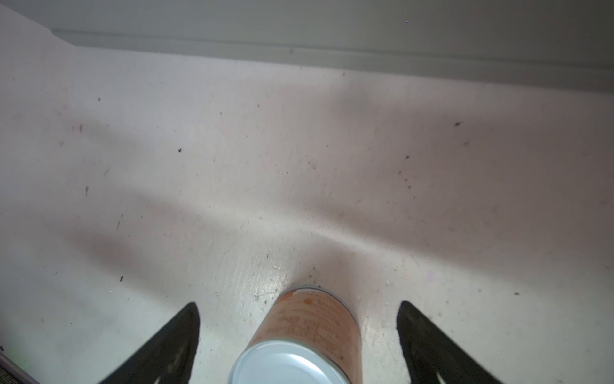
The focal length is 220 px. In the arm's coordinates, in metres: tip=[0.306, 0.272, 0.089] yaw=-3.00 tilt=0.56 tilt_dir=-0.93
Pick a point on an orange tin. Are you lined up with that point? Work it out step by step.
Orange tin: pixel (312, 329)
Going straight down, the gripper lands at: (319, 261)
Offset right in the image ≈ 0.003 m
Offset up in the image ≈ -0.023 m
Image right, in the arm's axes = (cos(yaw), sin(yaw)) = (cos(-3.00), sin(-3.00)) = (-0.990, -0.141)
Image up, in the arm's axes = (-sin(yaw), cos(yaw)) = (0.141, -0.990)
Move = offset right · image right + offset up · image up = 0.003 · (-0.990, -0.141) + (-0.023) · (0.141, -0.990) = (-0.006, 0.022) m
Goal = tip + move = (0.306, 0.272) + (-0.006, 0.022) = (0.300, 0.294) m
Length of the move = √((-0.006)² + 0.022²) = 0.023 m
Lined up (within 0.02 m)? 0.023 ≥ 0.02, so no
